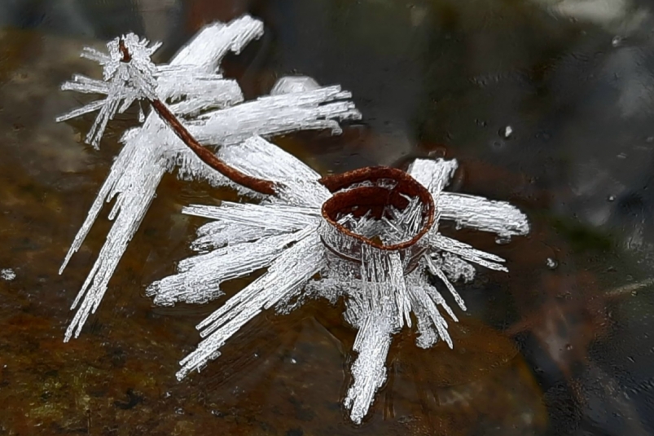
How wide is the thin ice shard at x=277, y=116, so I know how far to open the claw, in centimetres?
The thin ice shard at x=277, y=116: about 0.8 cm.
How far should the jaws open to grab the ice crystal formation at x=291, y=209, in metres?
Just about 0.082 m.
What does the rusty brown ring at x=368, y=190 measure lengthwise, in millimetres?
I'd put the rusty brown ring at x=368, y=190 at 21 mm.
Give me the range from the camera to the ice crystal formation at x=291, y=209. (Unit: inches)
It's about 6.5 in away.
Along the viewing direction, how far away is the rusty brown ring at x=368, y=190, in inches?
I'd say 6.5 in.
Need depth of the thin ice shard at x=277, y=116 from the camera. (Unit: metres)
The depth is 0.185 m.
